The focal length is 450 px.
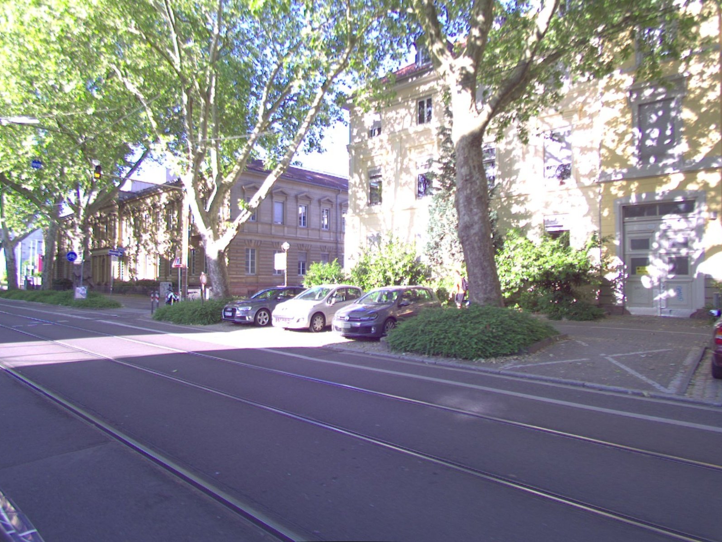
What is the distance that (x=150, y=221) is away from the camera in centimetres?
4596

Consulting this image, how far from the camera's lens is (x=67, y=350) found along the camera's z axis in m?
9.69

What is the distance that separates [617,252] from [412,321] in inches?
406

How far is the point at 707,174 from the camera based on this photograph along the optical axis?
53.9 ft

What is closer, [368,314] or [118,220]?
[368,314]

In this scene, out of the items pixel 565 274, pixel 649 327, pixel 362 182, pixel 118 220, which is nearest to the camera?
pixel 649 327

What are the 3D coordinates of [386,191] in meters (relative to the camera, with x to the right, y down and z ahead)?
(1.48, -4.51, 26.44)

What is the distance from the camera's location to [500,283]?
11.2m

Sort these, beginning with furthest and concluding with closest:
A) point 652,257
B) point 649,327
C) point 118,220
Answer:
point 118,220, point 652,257, point 649,327

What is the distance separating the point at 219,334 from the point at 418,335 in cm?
703

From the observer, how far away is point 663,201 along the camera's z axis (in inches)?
680

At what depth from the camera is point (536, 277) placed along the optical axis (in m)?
17.2

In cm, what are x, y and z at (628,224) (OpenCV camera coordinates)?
(1059, -180, 1818)

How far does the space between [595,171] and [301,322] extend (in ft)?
46.5

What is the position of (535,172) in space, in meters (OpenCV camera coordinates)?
(8.03, -4.40, 21.00)

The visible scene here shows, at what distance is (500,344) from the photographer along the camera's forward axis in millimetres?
9808

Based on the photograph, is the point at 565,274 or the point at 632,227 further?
the point at 632,227

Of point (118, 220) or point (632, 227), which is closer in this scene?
point (632, 227)

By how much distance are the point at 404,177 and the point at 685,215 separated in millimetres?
13238

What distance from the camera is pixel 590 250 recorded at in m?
16.3

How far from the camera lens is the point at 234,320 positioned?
51.0 ft

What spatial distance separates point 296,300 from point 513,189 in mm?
12273

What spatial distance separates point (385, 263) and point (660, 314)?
11082 mm
